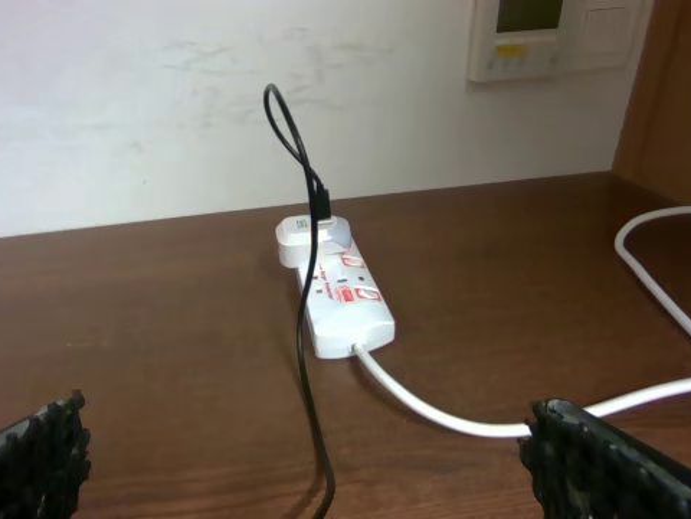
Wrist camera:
For the fingers to line up with the white adapter seen at (350, 319), the hand should shift 1.2 inches right.
Along the gripper's pointing direction, the white adapter seen at (350, 319) lies ahead of the fingertips by 9.4 inches.
